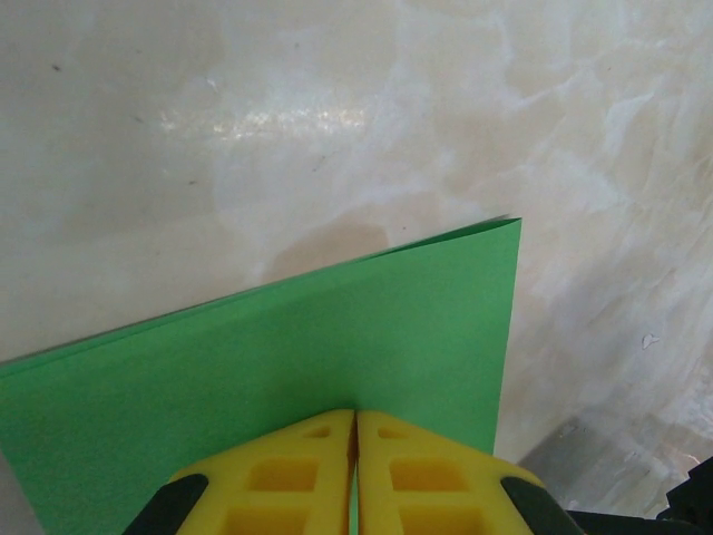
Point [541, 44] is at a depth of 3.4 inches.
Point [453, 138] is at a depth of 3.3 inches.
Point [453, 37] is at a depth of 3.0 inches.
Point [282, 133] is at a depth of 2.5 inches.
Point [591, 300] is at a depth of 5.3 inches.
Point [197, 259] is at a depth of 2.5 inches.
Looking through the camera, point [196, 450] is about 2.9 inches away.
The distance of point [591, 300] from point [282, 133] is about 4.5 inches.
